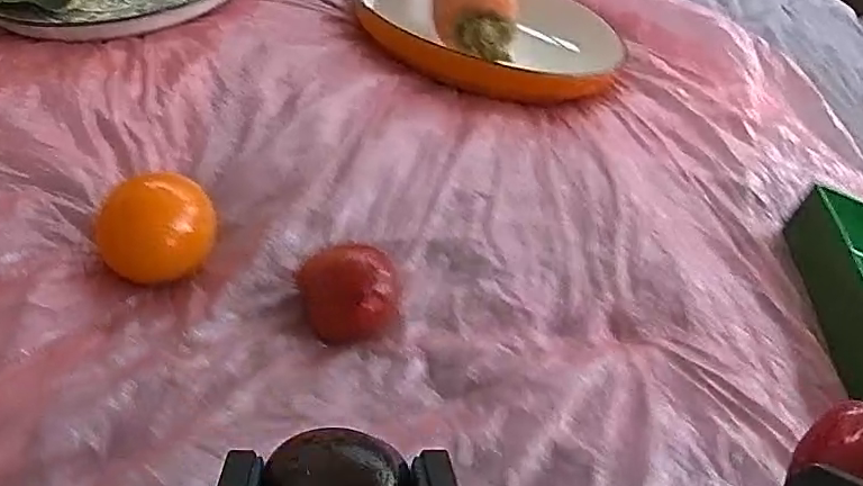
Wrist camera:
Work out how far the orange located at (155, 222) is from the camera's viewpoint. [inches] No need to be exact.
9
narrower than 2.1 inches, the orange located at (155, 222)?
yes
